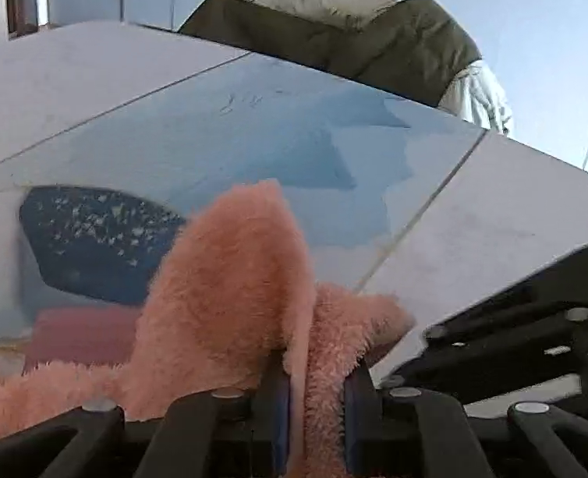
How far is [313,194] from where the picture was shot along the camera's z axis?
1.402 feet

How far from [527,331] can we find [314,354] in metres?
0.08

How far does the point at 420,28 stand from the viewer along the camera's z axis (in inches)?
30.09

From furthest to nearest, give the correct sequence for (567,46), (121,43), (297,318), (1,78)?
(567,46) > (121,43) > (1,78) > (297,318)

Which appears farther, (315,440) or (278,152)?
(278,152)

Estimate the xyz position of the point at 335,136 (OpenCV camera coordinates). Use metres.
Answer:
(0.037, -0.090, 0.509)

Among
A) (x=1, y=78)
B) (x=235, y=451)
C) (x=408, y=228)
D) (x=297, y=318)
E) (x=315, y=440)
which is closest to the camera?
(x=235, y=451)

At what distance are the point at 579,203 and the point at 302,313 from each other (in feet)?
1.31

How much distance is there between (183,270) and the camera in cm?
16.1

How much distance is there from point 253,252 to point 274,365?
3.7cm

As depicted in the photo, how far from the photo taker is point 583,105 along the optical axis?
73.12 inches

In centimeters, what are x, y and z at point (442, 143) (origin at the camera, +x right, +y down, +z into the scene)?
(13.7, -8.8, 52.2)

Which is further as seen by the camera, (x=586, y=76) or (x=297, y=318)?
(x=586, y=76)

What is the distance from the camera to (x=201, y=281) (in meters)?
0.16

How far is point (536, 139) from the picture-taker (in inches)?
78.74

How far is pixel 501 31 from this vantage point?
1879mm

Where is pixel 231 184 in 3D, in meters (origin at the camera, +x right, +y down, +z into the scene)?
(-0.046, -0.040, 0.429)

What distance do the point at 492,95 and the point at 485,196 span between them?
1.201ft

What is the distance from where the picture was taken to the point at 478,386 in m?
0.18

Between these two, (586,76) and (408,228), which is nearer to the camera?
(408,228)

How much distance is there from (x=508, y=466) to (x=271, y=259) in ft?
0.28

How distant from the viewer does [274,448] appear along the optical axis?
9.4 cm

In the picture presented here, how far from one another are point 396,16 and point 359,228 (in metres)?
0.50
